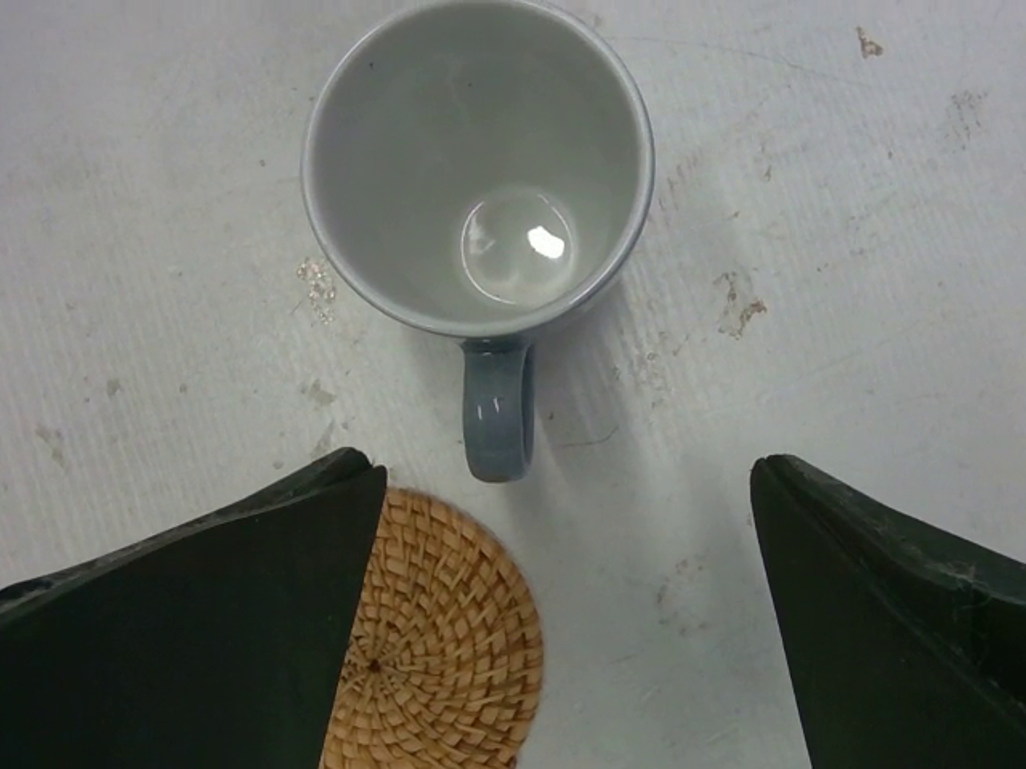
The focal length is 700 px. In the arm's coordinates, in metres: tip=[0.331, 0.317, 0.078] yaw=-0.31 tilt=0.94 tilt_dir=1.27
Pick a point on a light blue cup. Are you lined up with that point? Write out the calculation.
Light blue cup: at (480, 140)
Spot straight below the gripper: (570, 456)
Offset right in the image: about -0.024 m
Offset up in the image: about 0.084 m
Image right, in the arm's axes = (cos(yaw), sin(yaw)) = (cos(-0.31), sin(-0.31)) = (0.952, -0.305)
Image up, in the arm's axes = (-sin(yaw), cos(yaw)) = (0.305, 0.952)
Move = offset right * image right + offset up * image up = -0.024 * (0.952, -0.305) + 0.084 * (0.305, 0.952) = (0.003, 0.087) m
New position = tip + move = (0.331, 0.317) + (0.003, 0.087) = (0.334, 0.404) m
Distance to move = sqrt(0.003^2 + 0.087^2) = 0.087 m
Lined up (within 0.02 m)? 0.087 >= 0.02, so no
